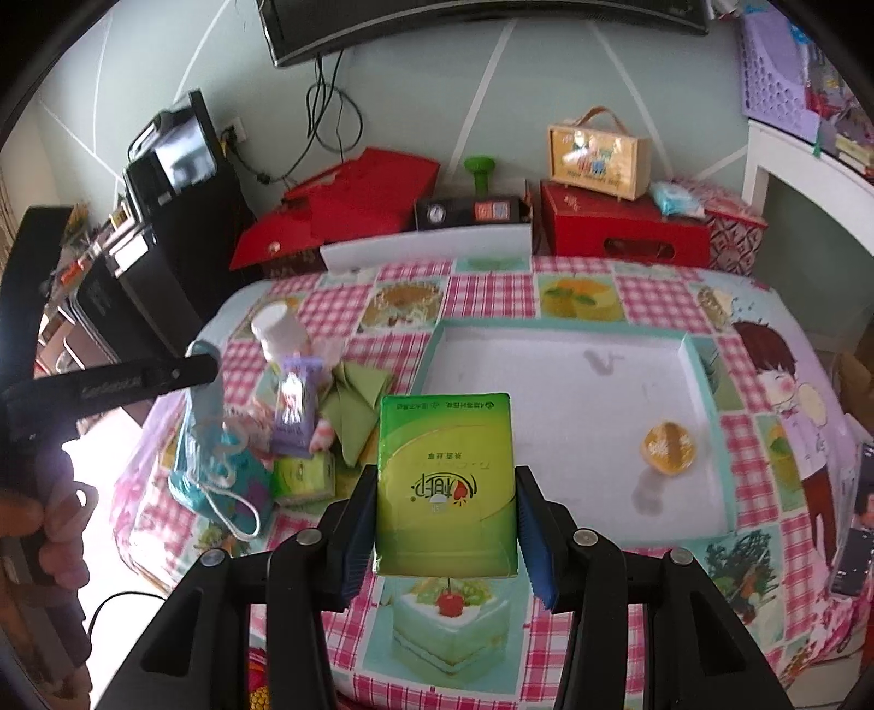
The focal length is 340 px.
[request] The green tissue pack seen at (447,477): how wide?
[reply] 4.3 cm.
[request] checking depth order, the white tray seen at (580,422) or the green tissue pack seen at (447,477) nearer the camera?
[reply] The green tissue pack.
